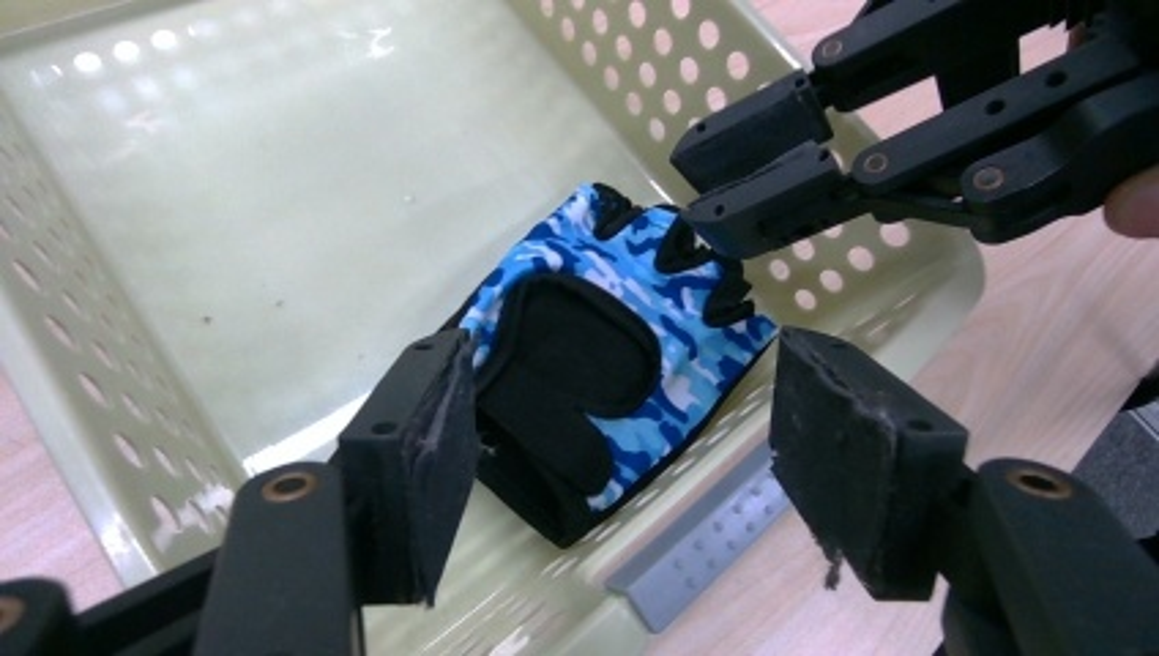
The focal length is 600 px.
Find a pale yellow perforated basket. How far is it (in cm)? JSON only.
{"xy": [282, 162], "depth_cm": 22.2}
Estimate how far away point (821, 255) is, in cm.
21.1
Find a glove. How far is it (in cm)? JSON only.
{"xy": [621, 334], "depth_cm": 19.5}
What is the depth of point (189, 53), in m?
0.230
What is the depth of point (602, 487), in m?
0.172
